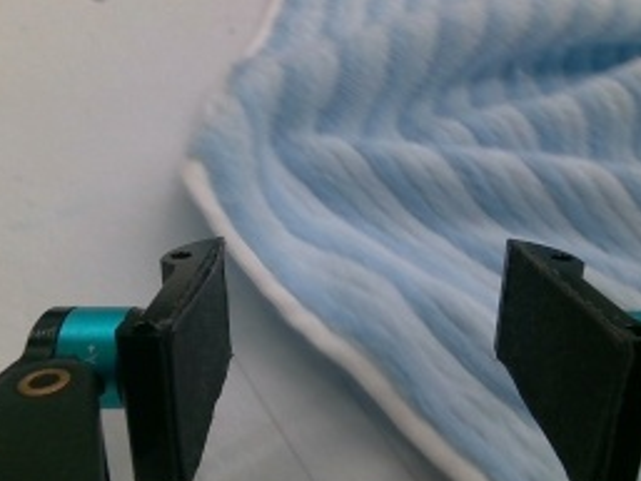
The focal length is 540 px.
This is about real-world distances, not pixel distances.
dist the spot at pixel 3,6 to the spot at pixel 335,260 = 171 millimetres
camera range to the spot at pixel 78,41 = 202 millimetres
farther item, the spot at pixel 410,322 vs the spot at pixel 3,6 = the spot at pixel 3,6
nearest to cam (the spot at pixel 592,367|the spot at pixel 310,195) = the spot at pixel 592,367
the spot at pixel 549,287 observed depth = 85 millimetres
3D dist the spot at pixel 410,322 to the spot at pixel 78,41 = 161 millimetres
camera-to-spot at pixel 335,260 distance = 151 millimetres
